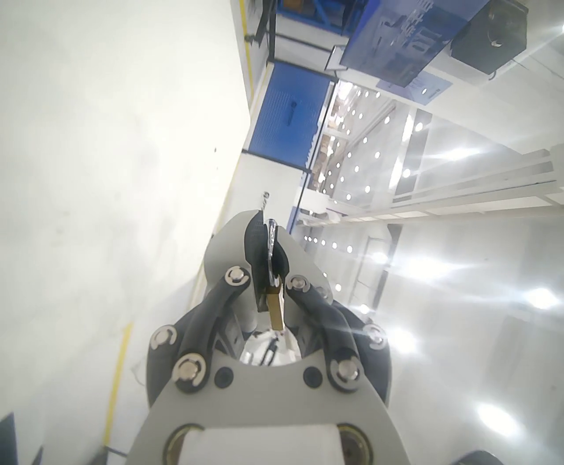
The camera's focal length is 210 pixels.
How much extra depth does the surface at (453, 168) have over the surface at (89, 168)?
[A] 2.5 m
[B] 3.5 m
B
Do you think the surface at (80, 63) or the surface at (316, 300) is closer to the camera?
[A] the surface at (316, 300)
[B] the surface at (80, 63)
A
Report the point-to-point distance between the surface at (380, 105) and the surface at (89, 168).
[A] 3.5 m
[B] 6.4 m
B
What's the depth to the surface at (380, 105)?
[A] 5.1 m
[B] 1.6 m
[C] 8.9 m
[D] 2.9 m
A
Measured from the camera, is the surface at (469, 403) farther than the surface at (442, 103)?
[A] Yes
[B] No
A
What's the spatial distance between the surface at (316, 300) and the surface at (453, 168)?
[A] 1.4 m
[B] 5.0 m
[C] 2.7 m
B
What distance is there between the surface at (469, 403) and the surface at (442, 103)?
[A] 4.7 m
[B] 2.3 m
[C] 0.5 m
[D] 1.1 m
A
